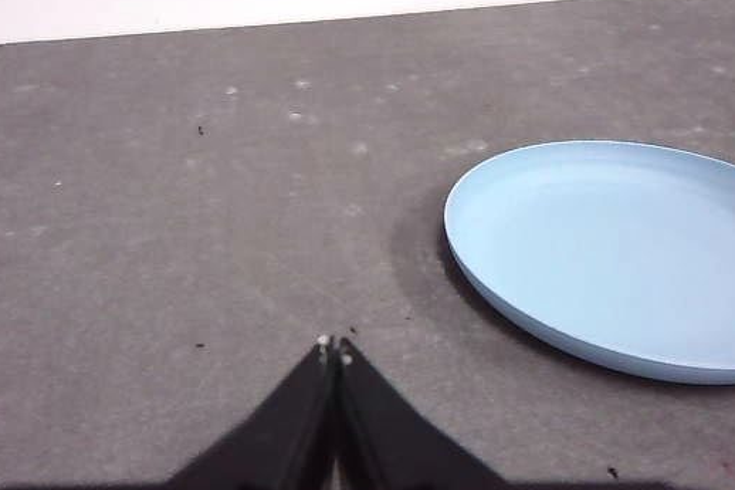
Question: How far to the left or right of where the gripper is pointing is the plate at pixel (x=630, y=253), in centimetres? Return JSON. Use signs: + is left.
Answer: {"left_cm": -16.0}

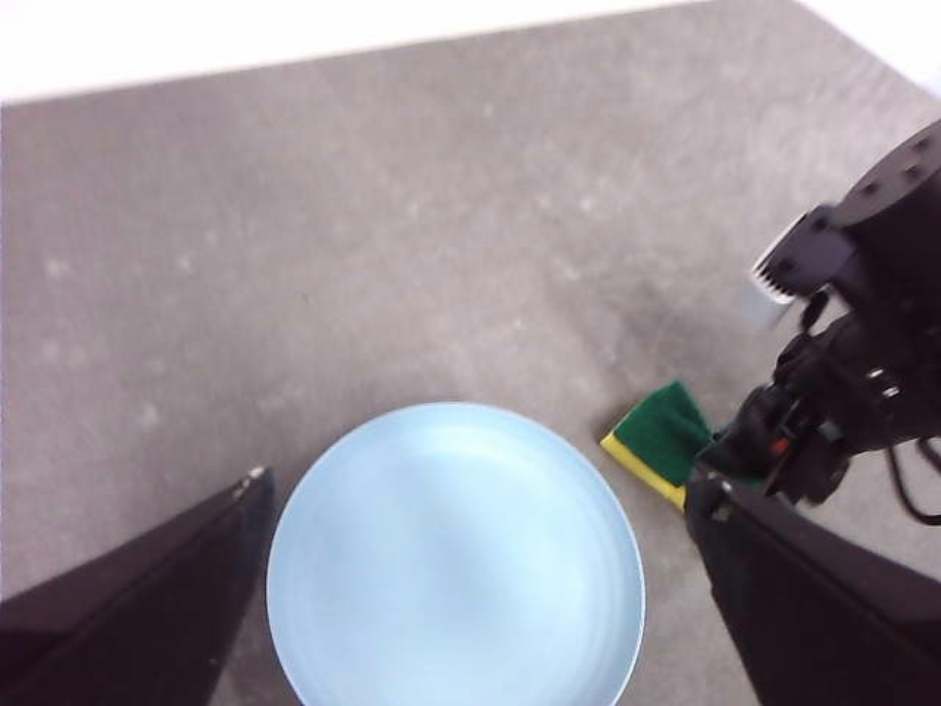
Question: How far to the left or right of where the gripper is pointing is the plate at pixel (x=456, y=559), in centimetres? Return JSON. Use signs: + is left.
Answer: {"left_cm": 1.4}

